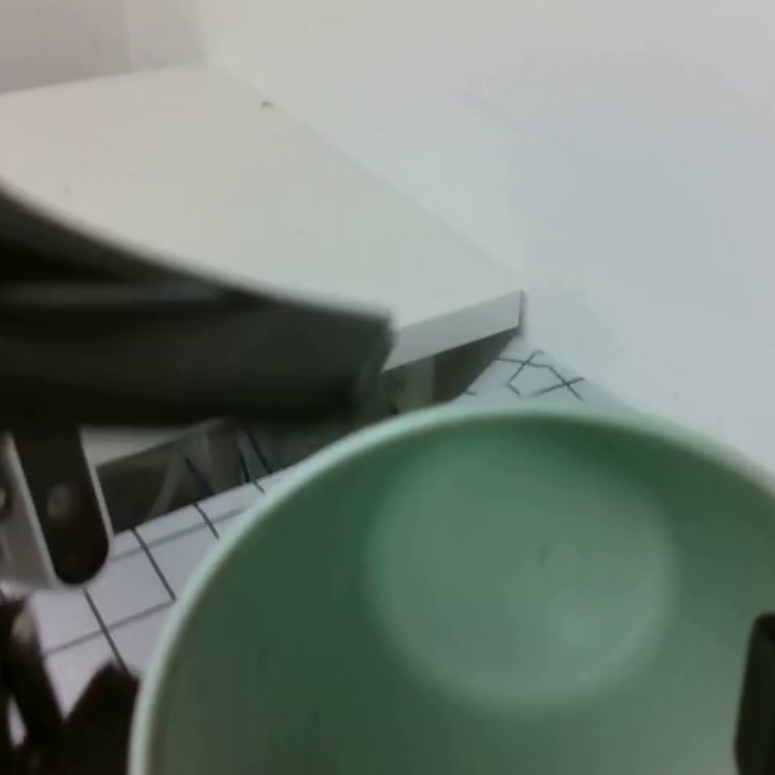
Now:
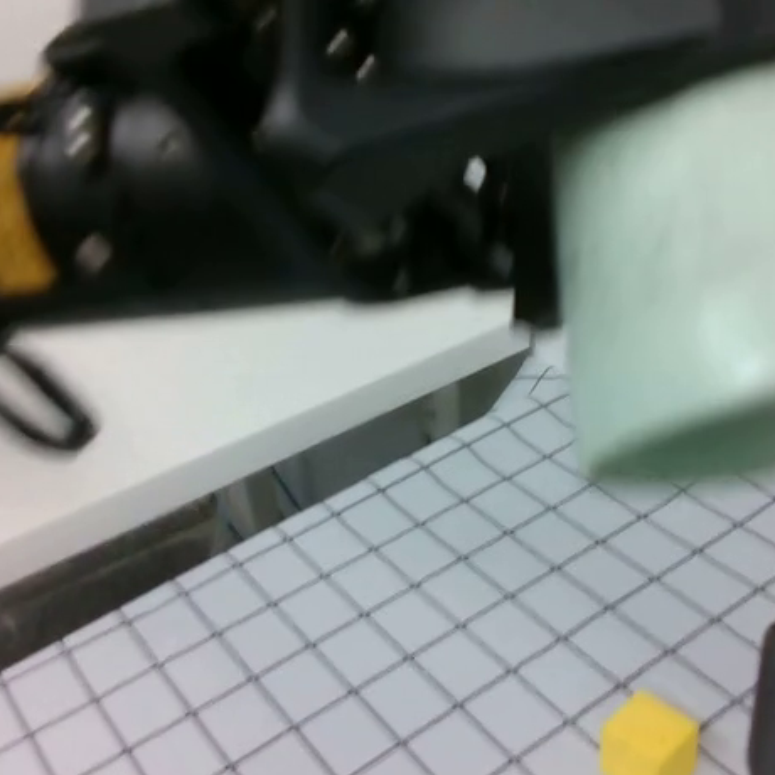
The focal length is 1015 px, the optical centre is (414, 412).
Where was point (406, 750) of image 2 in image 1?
out of view
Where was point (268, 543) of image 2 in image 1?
[192, 526]
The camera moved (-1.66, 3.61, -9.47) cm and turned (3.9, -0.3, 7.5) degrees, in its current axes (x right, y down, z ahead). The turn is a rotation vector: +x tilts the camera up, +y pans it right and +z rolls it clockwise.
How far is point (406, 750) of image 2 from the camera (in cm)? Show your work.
Same point in image 1: out of view, so can't triangulate
Depth by eye ~ 54.9 cm
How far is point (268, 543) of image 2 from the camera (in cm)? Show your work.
Same point in image 1: (192, 526)
Lens distortion: small
With the camera's turn undone = (192, 526) rotated by (-3.9, 0.3, -7.5) degrees = (217, 624)
Shift in y = 624 - 543 = 81 px
Pixels from centre = 624 - 412 = 212 px
Depth = (focal length * move down - pixels from centre * move ahead) / shift = (1015 * 3.61 - 212 * (-9.47)) / 81 = (3664.15 - (-2007.64)) / 81 = 5671.79 / 81 = 70.0 cm
